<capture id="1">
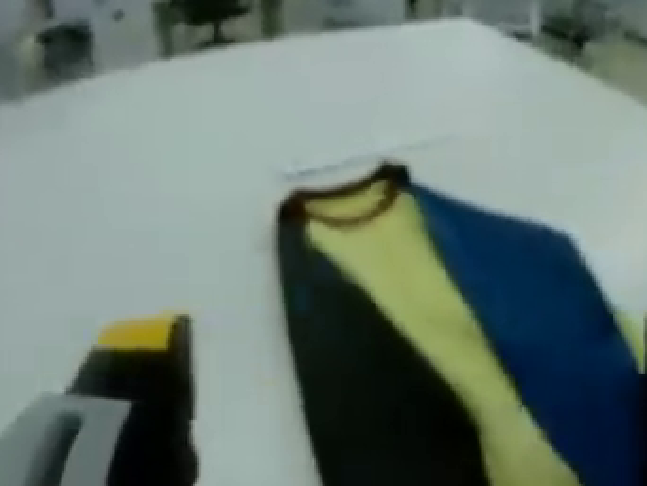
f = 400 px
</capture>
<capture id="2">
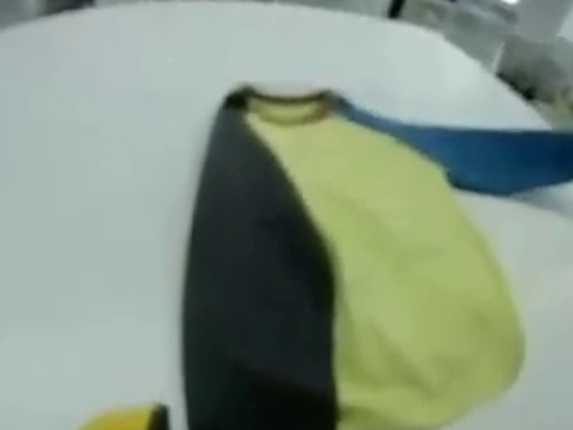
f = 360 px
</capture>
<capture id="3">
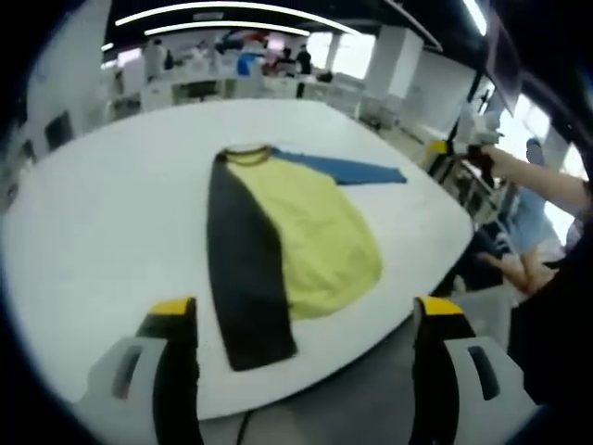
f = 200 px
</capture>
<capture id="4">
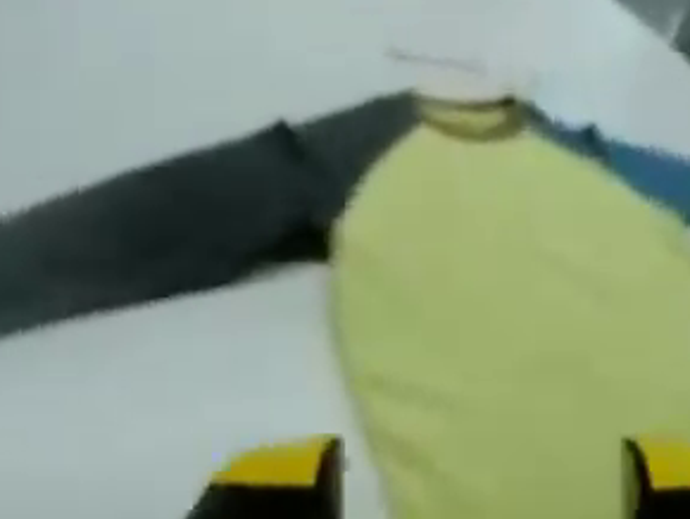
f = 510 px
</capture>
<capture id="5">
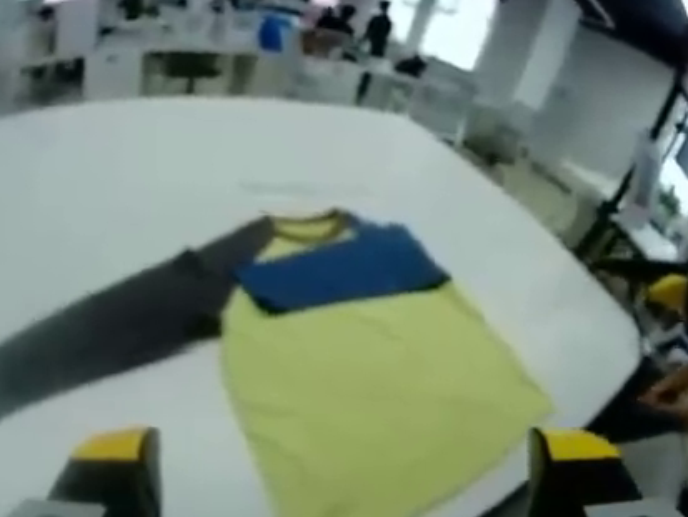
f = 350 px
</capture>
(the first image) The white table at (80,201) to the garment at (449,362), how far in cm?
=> 50.6 centimeters
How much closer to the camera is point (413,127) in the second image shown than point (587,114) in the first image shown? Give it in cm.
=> 8.5 centimeters
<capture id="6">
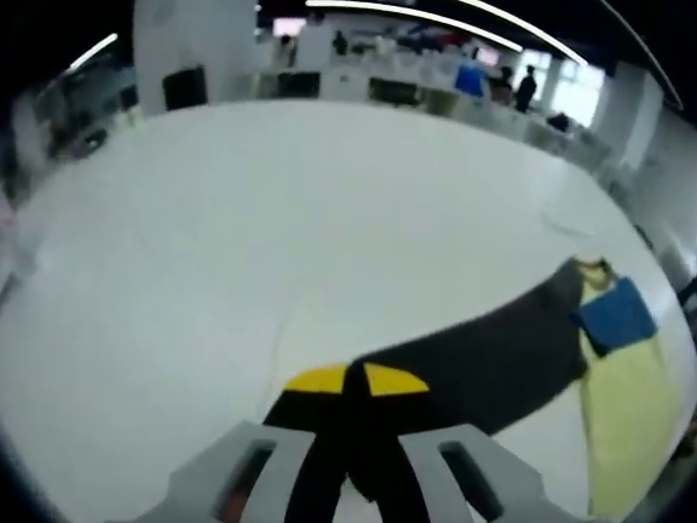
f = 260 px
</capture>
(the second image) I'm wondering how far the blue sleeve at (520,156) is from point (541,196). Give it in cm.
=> 7.5 centimeters
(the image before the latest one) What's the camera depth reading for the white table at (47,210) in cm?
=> 41.5 centimeters
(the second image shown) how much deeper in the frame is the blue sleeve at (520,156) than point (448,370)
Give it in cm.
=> 21.0 centimeters
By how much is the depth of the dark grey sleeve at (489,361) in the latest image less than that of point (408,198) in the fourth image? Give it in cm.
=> 17.3 centimeters
